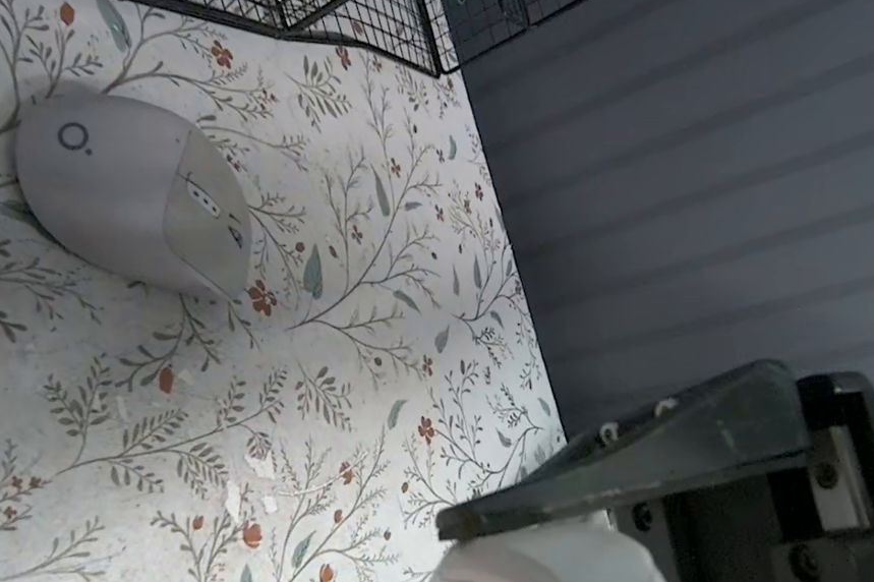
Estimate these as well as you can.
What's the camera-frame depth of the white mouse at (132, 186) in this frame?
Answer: Somewhere near 26.5 centimetres.
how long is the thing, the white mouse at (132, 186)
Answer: That's around 9.5 centimetres.
